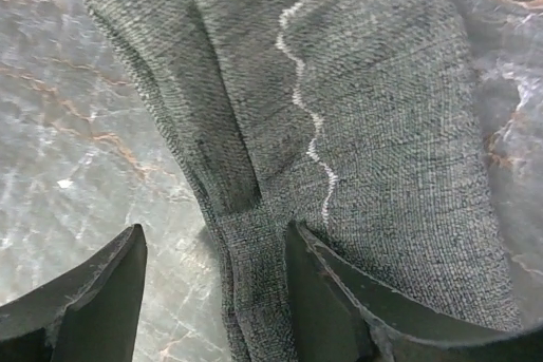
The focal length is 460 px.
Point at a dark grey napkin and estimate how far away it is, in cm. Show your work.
Pixel: (285, 32)
Edges: (201, 206), (471, 105)
Size in pixels = √((471 - 201)² + (206 - 105)²) = 288 px
Physical size ≈ 8.8 cm
Distance from the camera = focal length · physical size / size in pixels = 460 · 8.8 / 288 = 14.1 cm
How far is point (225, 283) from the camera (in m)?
0.160
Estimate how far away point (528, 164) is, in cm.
13.2
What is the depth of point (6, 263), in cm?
21.3
